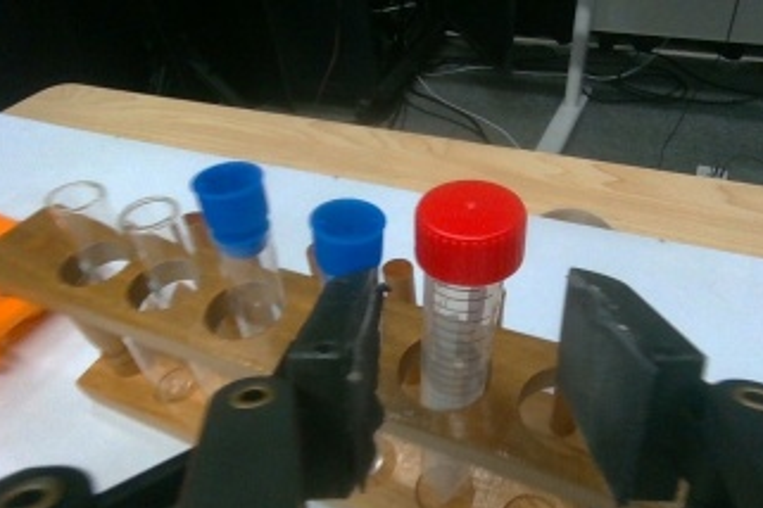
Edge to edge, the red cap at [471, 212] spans 0.02 m.
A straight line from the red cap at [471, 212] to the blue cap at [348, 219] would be 0.03 m long.
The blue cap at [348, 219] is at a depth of 0.11 m.
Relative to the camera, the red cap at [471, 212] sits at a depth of 0.10 m.
